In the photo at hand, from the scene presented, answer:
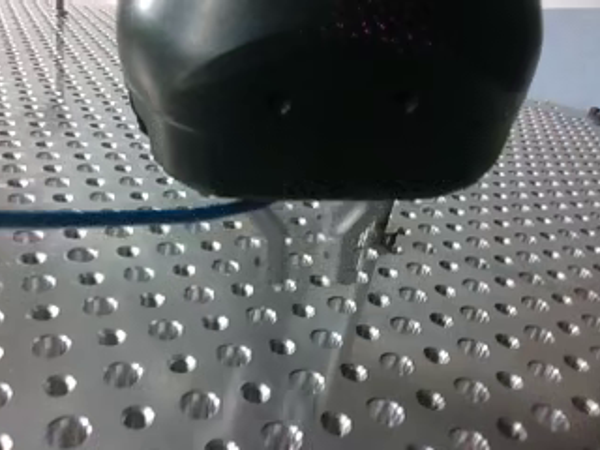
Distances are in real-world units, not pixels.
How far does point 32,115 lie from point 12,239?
135 millimetres

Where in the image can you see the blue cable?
[49,216]

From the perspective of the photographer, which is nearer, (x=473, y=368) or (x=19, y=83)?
(x=473, y=368)

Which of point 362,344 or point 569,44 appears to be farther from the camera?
point 569,44

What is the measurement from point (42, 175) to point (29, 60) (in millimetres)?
205

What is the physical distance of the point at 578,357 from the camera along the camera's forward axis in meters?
0.175

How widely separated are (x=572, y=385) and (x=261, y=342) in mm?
87

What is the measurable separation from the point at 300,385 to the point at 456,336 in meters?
0.058

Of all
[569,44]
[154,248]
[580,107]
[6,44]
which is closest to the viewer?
[154,248]

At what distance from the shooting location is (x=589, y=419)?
14.9 centimetres

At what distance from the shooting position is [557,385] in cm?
16.0

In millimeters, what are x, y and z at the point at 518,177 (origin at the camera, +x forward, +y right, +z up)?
(346, 128, 28)

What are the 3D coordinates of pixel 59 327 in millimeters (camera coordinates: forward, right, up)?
(141, -61, -26)

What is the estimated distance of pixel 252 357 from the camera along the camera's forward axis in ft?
0.477

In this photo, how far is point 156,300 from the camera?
16.3cm

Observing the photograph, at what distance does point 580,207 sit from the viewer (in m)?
0.316

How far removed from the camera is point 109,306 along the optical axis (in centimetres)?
15.5

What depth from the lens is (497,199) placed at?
0.984ft
